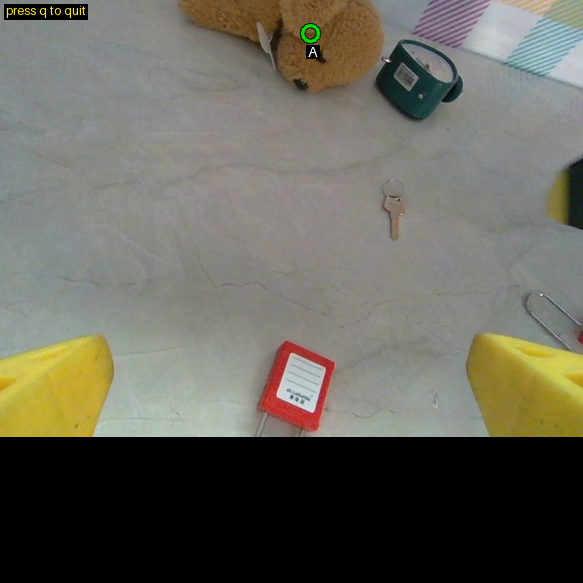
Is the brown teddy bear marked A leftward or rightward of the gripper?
right
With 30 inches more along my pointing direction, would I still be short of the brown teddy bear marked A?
no
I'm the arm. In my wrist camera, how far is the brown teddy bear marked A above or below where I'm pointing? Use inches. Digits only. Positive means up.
3
